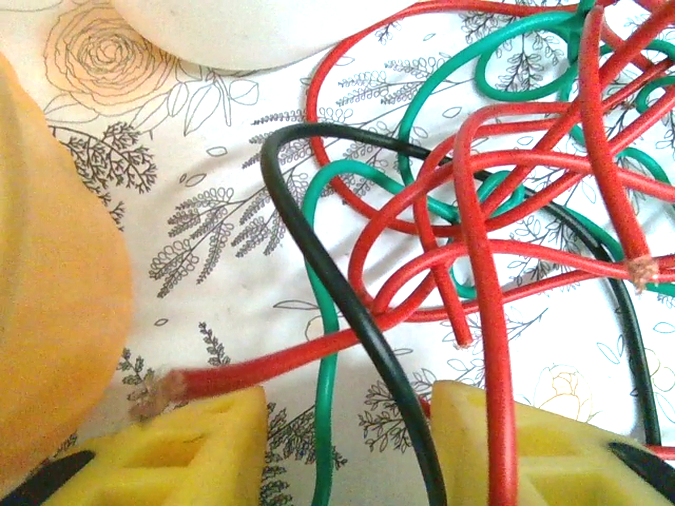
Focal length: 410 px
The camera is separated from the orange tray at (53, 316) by 7cm.
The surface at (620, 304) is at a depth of 11cm.
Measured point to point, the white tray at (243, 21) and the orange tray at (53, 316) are 8cm apart.
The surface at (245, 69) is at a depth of 12cm.
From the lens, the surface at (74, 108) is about 12cm away.
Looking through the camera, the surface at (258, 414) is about 8cm away.
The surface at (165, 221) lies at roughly 11cm from the camera.
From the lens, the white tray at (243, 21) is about 10cm away.
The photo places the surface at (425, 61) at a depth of 13cm.
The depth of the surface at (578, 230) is 11cm.
